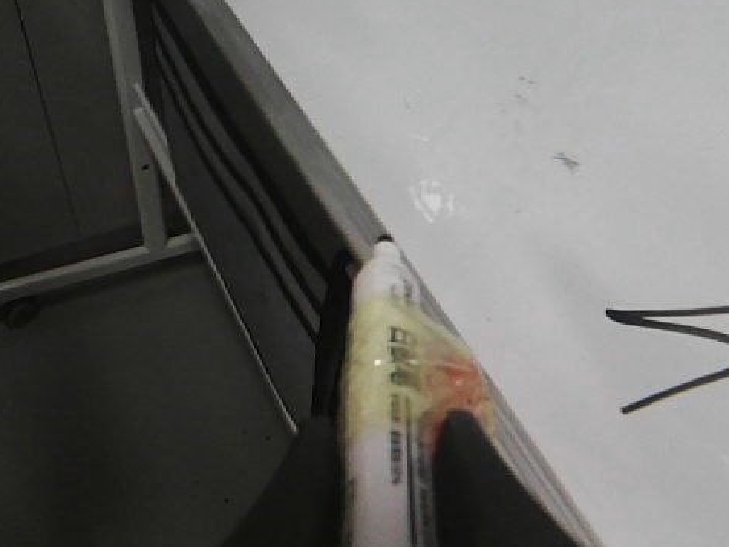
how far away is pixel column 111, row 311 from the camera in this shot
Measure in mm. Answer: About 1283 mm from the camera.
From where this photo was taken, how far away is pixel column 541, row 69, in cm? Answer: Maybe 32.2 cm.
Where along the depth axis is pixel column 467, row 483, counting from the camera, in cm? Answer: It's roughly 9.1 cm from the lens.
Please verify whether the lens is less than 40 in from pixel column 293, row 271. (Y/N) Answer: Y
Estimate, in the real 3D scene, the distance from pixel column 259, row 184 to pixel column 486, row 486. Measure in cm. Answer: Best guess: 51.6 cm.
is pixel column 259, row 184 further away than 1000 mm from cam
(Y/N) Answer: N
